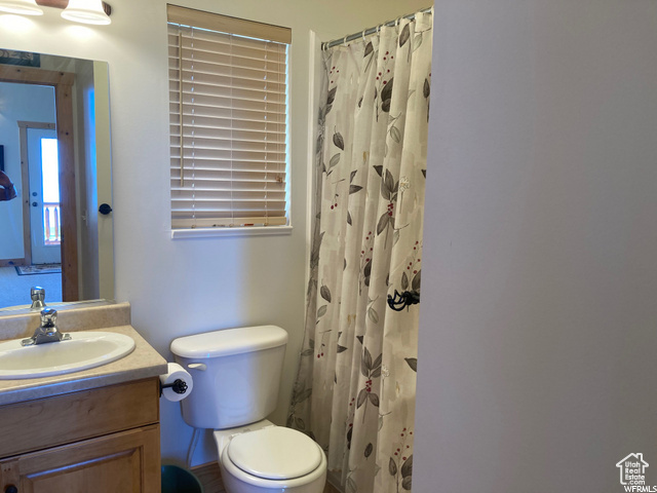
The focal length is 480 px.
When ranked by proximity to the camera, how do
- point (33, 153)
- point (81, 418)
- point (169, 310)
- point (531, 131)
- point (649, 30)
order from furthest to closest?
point (169, 310), point (33, 153), point (81, 418), point (531, 131), point (649, 30)

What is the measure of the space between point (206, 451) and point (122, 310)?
85cm

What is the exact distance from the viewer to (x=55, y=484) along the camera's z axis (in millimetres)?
1450

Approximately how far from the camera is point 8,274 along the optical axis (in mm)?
1767

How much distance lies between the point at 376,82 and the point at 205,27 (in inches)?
31.3

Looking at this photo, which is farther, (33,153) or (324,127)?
(324,127)

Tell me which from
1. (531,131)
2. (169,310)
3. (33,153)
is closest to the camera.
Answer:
(531,131)

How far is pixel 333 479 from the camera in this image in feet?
7.68

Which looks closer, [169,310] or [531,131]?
[531,131]

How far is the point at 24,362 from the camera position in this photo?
5.29 ft

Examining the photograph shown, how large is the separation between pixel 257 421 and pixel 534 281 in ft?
6.20

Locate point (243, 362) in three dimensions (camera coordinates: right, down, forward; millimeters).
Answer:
(-373, 508, 2092)

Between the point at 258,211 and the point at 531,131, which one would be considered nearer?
the point at 531,131

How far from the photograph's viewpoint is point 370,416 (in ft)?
6.61

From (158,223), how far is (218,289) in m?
0.41

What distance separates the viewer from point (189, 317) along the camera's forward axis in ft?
7.16

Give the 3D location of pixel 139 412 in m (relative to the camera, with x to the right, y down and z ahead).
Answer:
(-0.62, 0.54, 1.56)

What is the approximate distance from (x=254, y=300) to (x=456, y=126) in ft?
5.99

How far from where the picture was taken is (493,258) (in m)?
0.61

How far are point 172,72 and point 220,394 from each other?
4.62 ft

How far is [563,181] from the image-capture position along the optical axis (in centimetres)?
52

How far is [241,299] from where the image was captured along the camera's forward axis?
2.31m

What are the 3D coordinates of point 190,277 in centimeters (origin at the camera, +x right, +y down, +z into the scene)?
(-63, 14, 217)
